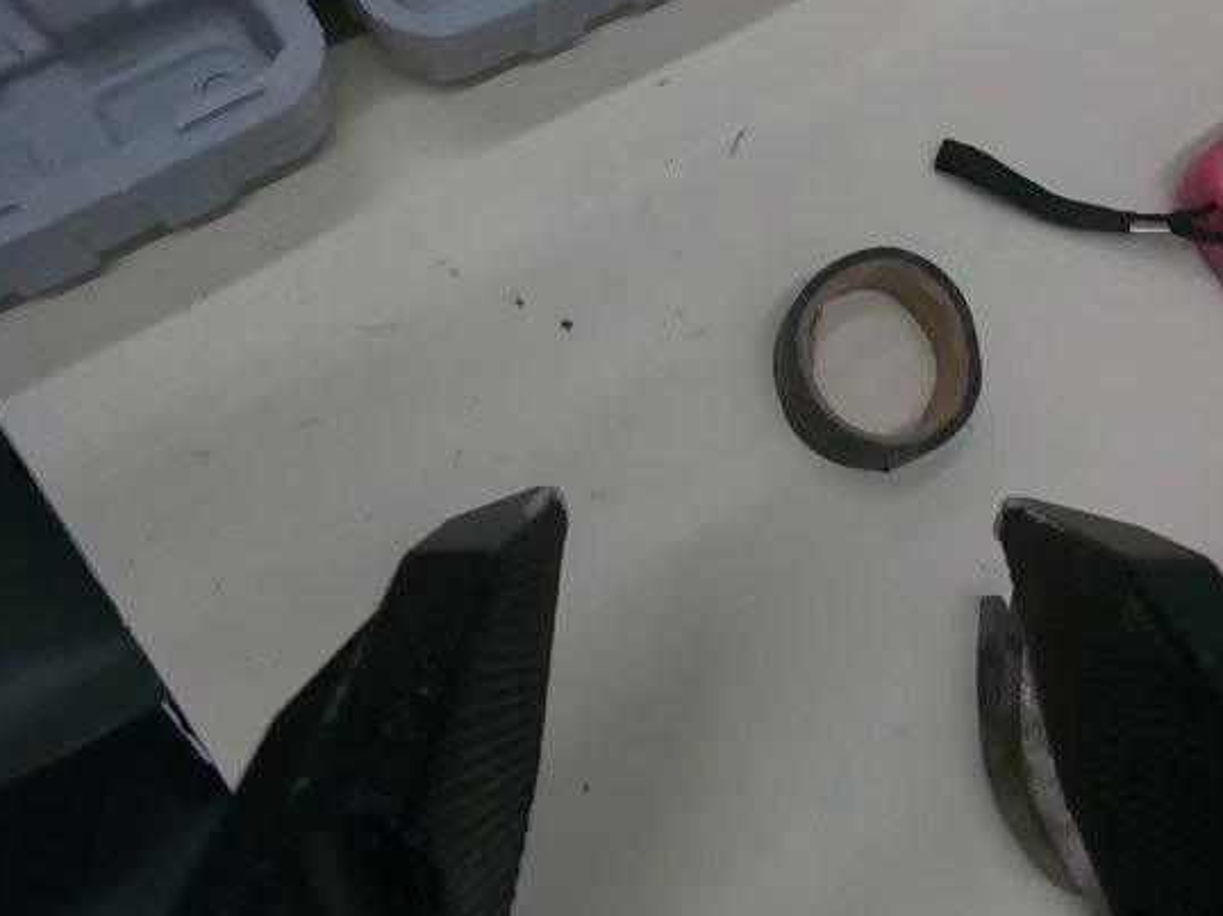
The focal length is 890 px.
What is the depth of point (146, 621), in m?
0.147
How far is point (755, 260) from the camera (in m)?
0.182
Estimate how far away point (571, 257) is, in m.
0.174
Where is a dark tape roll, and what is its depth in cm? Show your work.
Pixel: (896, 273)
Endpoints: (830, 268), (924, 455)
Apparent span = sqrt((924 - 830)^2 + (455 - 268)^2) = 209 px
Real span ≈ 4.1 cm
Depth = focal length * real span / apparent span = 890 * 4.1 / 209 = 17.5 cm
